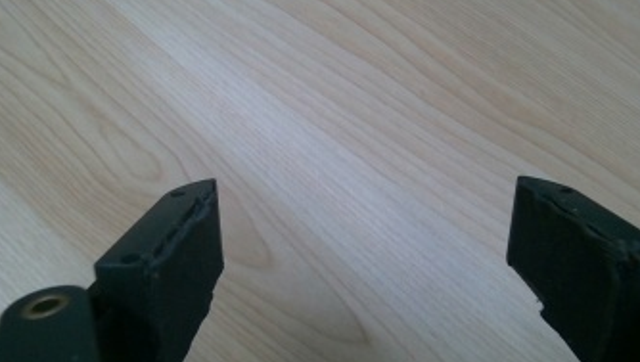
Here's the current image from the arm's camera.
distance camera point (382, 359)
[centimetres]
13.5
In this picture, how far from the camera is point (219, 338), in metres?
0.130
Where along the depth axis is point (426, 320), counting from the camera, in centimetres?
14.3
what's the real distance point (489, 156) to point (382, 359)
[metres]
0.098
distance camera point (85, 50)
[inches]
6.7
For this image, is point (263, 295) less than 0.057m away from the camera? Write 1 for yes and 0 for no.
0
